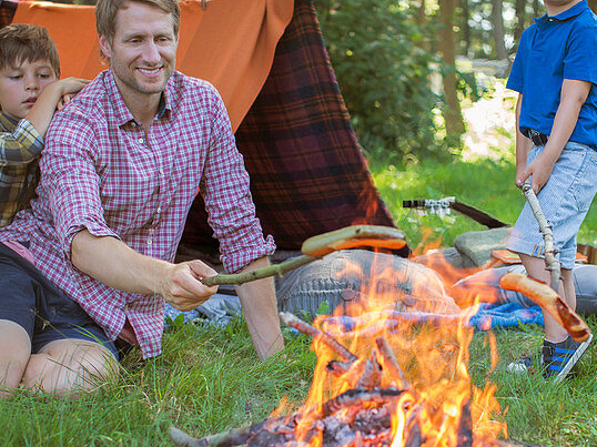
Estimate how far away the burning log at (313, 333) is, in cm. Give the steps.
Endpoints: (281, 312), (343, 369)
Actual size ~ 23.6 cm
Size in the image = sqrt((343 - 281)**2 + (369 - 312)**2) = 84 px
Focal length ~ 830 px
Distance from the camera = focal length * actual size / size in the image = 830 * 23.6 / 84 = 233.2 cm
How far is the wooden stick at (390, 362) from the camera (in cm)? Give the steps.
Endpoints: (377, 337), (405, 388)
Actual size ~ 16.2 cm
Size in the image = sqrt((405 - 377)**2 + (388 - 337)**2) = 58 px
Distance from the camera = focal length * actual size / size in the image = 830 * 16.2 / 58 = 231.8 cm
